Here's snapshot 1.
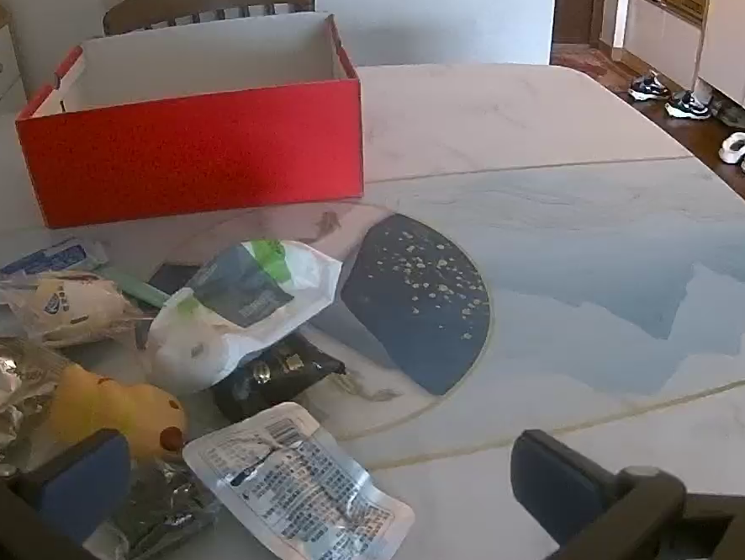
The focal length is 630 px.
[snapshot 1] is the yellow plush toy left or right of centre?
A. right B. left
B. left
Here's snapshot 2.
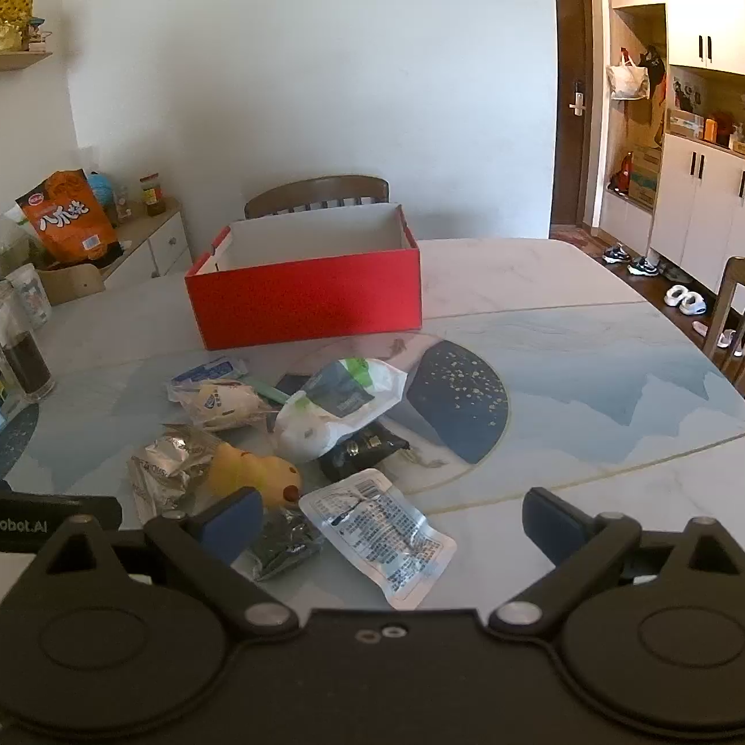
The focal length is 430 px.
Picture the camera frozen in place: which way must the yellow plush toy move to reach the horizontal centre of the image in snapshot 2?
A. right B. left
A. right
